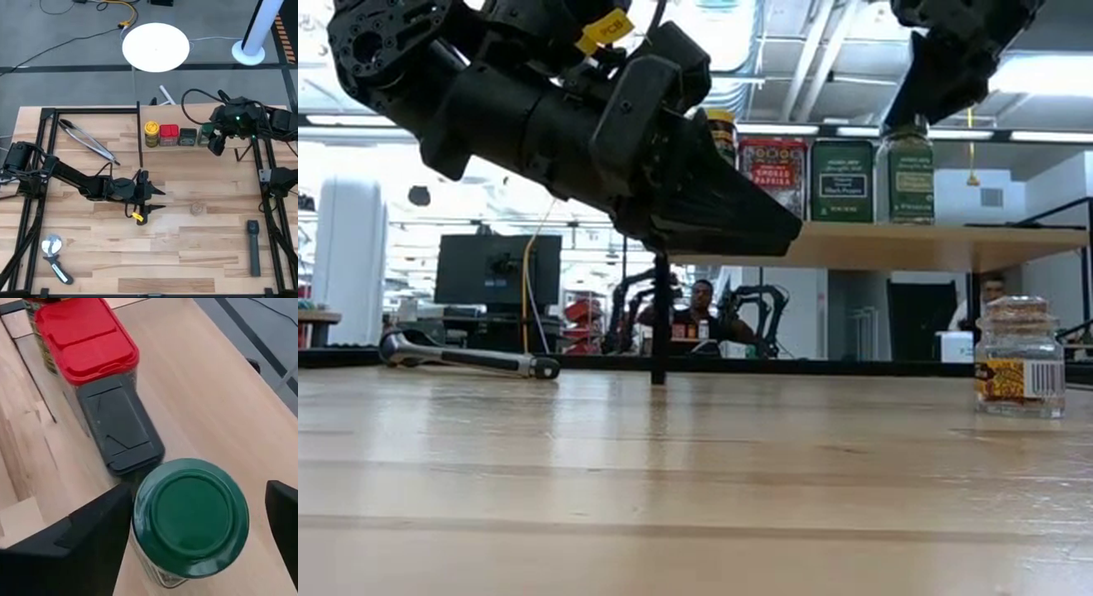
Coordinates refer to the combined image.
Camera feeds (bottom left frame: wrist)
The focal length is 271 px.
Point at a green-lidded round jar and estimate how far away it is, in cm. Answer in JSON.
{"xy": [190, 515], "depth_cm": 10.0}
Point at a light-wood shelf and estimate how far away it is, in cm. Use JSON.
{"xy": [243, 406], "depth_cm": 26.2}
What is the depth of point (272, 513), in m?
0.099
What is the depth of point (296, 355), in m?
1.762
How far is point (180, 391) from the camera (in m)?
0.258
